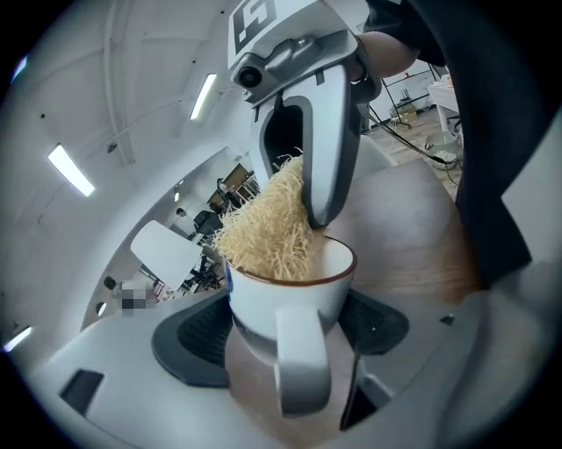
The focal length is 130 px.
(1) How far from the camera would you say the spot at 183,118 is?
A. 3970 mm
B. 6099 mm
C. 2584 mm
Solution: C
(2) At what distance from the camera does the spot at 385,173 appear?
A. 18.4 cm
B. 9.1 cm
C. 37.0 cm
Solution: C
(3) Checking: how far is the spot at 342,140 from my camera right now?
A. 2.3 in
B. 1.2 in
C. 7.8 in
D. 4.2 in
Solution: A
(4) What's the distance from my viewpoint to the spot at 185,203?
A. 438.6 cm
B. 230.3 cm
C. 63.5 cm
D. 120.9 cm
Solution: A
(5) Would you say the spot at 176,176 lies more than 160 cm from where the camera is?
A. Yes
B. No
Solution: A
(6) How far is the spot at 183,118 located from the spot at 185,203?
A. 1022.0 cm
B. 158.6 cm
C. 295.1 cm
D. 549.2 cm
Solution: C
